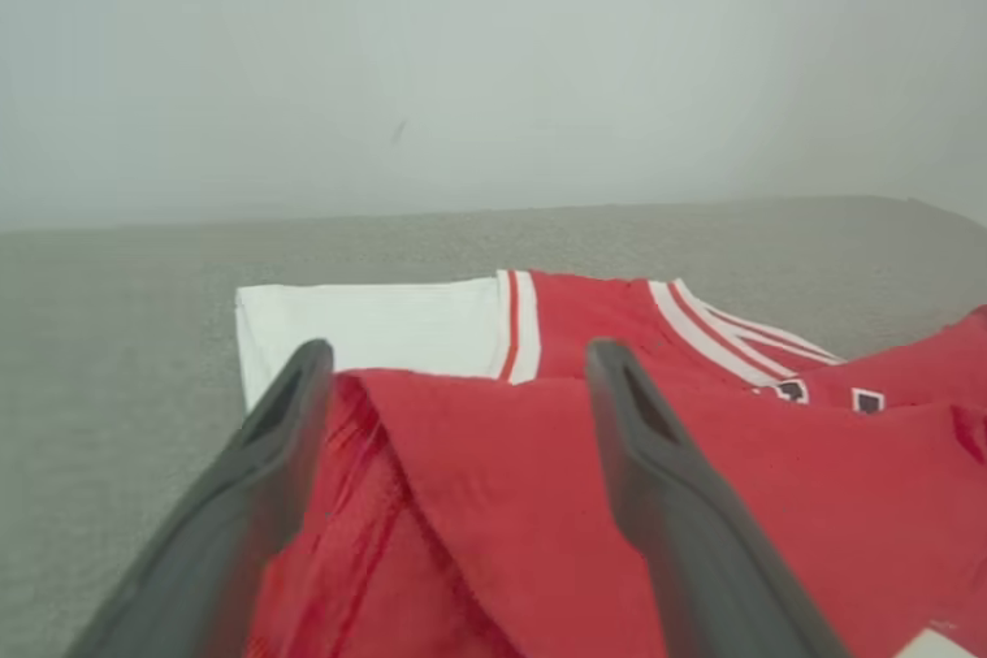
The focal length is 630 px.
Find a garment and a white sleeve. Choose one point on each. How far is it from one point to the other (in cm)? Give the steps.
Garment: pixel (933, 462), depth ≈ 22.3 cm
White sleeve: pixel (429, 329), depth ≈ 27.3 cm
Offset across the image ≈ 18.9 cm
Depth offset = 27.3 − 22.3 = 5.0 cm
Distance = √(offset across the image² + depth offset²) = √(18.9² + 5.0²) = 19.6 cm
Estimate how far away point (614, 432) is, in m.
0.088
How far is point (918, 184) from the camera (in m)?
0.749
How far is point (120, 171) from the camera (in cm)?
44.1
